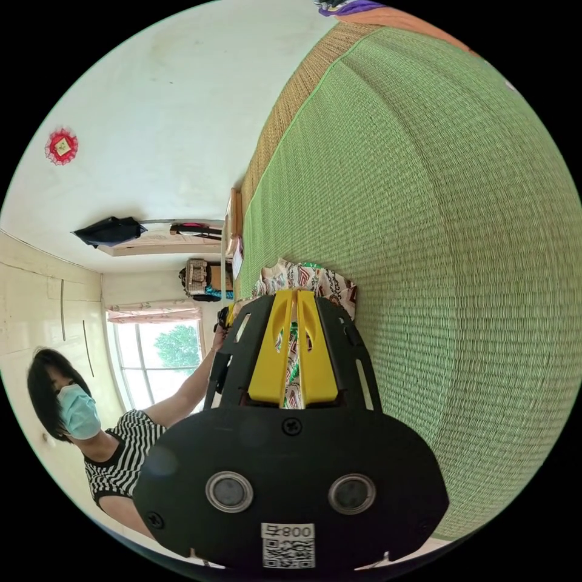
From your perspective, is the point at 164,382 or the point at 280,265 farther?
the point at 164,382

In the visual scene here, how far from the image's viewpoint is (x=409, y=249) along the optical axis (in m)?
0.127

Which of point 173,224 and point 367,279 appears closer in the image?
point 367,279

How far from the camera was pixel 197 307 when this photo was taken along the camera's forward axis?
280.9cm

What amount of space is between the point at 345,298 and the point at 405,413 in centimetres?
14.3

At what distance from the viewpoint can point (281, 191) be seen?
38.6 cm

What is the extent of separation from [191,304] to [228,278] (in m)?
0.928

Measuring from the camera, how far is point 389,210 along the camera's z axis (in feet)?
0.460

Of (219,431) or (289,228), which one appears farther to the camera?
(289,228)

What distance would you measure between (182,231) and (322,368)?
163.8cm

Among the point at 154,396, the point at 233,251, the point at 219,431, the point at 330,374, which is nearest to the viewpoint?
the point at 219,431

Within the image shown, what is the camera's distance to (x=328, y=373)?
0.068m

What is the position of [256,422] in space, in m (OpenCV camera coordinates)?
(-0.012, 0.040, 0.045)

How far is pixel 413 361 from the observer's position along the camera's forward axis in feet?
0.405

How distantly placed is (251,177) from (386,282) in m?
0.823

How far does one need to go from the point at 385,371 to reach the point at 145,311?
3502 mm

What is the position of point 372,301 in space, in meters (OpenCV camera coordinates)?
(0.082, 0.004, 0.170)

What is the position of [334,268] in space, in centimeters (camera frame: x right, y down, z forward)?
(5.4, -3.9, 22.7)

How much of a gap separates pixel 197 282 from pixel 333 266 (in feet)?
8.194

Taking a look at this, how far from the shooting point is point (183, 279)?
235.1 cm

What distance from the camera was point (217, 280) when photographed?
2453mm

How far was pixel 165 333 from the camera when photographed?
267.8 cm

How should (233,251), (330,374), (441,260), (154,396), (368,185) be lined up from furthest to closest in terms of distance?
1. (154,396)
2. (233,251)
3. (368,185)
4. (441,260)
5. (330,374)
